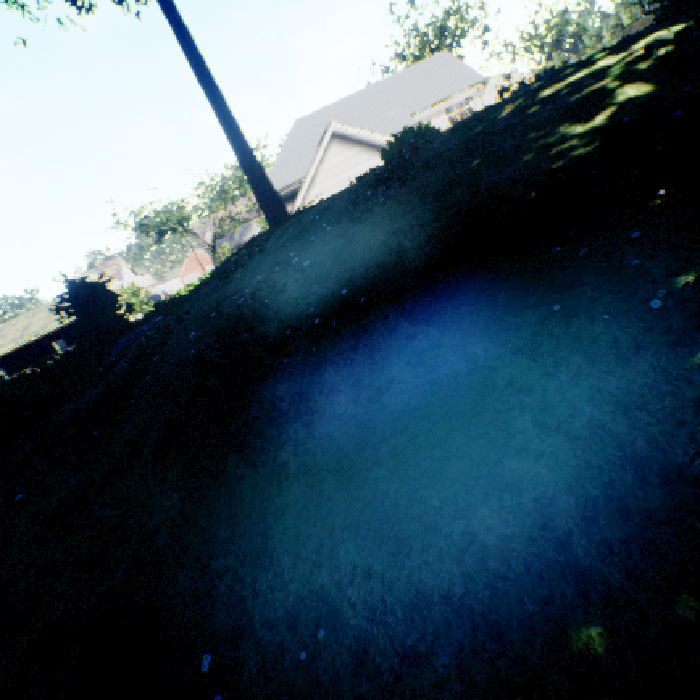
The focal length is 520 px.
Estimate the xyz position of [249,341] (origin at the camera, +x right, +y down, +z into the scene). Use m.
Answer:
(-1.36, -0.15, 7.07)

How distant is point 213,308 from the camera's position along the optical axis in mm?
9659

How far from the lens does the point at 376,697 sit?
286 centimetres

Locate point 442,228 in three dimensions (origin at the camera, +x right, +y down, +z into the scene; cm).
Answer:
(114, -150, 618)

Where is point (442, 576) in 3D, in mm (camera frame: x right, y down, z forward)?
(544, 1304, 3120)

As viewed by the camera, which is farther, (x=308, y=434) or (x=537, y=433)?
(x=308, y=434)

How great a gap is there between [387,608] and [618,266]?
3.00 m

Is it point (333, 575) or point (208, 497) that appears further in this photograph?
point (208, 497)

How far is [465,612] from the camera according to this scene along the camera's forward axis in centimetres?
292

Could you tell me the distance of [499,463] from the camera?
136 inches

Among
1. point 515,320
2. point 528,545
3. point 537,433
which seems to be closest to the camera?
point 528,545

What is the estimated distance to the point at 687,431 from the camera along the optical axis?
2.98 metres

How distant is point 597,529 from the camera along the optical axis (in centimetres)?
286

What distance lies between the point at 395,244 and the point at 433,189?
128cm

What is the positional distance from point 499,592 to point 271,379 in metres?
3.63

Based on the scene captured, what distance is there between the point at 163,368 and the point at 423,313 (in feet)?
16.7

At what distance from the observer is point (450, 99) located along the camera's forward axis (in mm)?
41793

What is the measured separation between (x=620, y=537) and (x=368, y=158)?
3251 cm

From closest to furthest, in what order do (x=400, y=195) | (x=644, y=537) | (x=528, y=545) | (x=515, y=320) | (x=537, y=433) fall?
(x=644, y=537) → (x=528, y=545) → (x=537, y=433) → (x=515, y=320) → (x=400, y=195)

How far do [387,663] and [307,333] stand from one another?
12.8 ft

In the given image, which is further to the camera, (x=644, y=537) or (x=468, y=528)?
(x=468, y=528)

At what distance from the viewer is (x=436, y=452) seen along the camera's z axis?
380 centimetres

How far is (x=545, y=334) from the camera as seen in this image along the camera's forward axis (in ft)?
13.3
